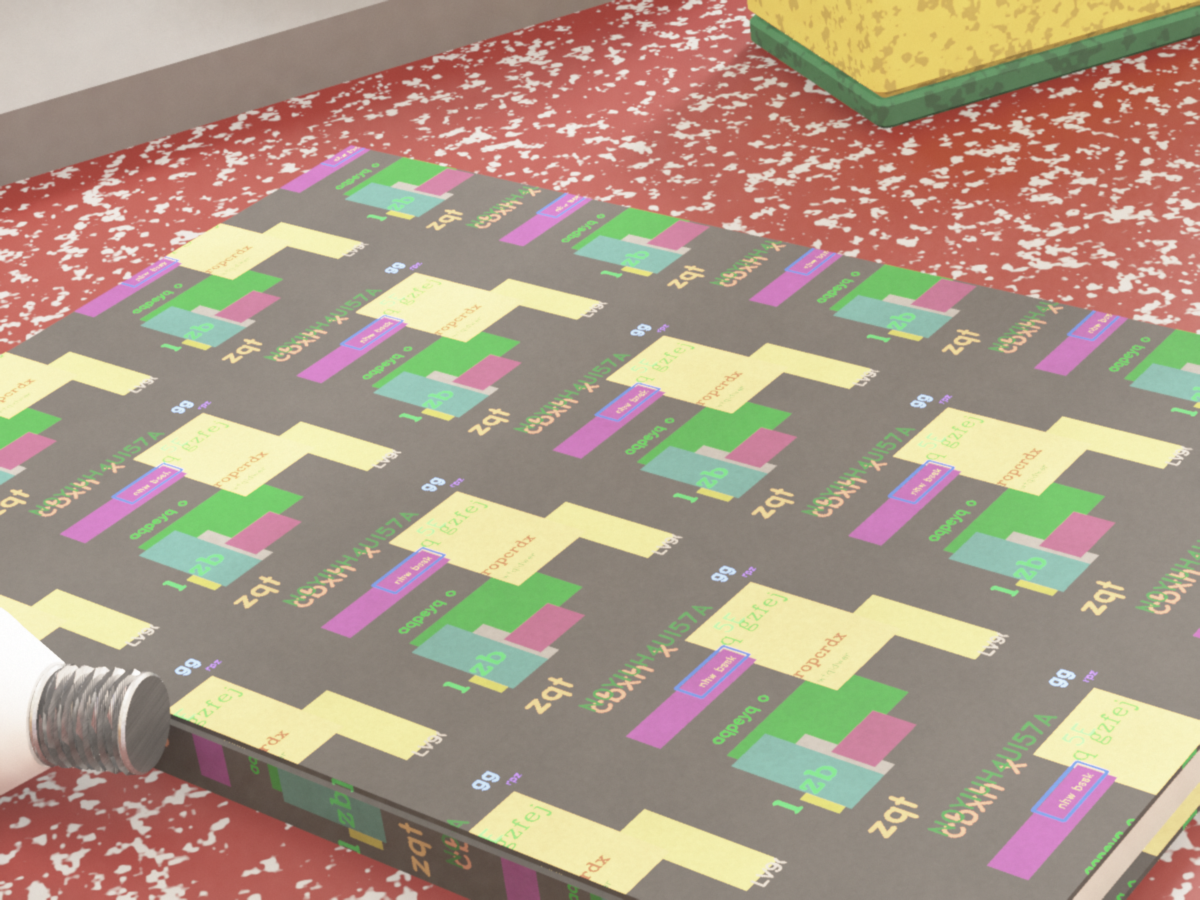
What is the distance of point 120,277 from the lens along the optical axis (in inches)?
20.19

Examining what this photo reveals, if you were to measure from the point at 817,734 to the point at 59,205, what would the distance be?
0.819ft

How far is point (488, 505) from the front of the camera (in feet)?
1.338

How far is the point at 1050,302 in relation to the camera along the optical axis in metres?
0.442

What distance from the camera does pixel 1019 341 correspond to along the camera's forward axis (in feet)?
1.417

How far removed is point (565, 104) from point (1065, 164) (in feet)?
0.350

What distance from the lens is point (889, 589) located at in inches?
14.84

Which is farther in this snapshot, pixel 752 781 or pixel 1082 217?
pixel 1082 217

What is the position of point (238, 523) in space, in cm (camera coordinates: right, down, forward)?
(-5.4, 1.1, 41.1)

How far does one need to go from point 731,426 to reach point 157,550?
8.8 cm

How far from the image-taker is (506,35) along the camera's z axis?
0.594 m

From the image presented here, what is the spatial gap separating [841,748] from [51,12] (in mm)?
317

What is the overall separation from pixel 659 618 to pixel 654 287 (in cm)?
9.8

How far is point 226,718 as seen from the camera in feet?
1.209

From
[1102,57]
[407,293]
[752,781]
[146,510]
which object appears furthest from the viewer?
[1102,57]

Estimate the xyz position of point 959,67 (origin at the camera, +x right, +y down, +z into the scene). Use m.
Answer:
(0.069, -0.073, 0.530)

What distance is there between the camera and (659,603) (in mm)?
380

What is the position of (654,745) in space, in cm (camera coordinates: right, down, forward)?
(0.7, 3.8, 35.3)

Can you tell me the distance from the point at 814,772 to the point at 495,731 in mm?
43

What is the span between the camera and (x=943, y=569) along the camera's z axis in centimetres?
38.0

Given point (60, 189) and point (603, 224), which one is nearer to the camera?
point (603, 224)

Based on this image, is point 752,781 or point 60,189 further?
point 60,189

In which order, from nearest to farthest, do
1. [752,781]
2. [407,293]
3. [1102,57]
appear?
[752,781] → [407,293] → [1102,57]
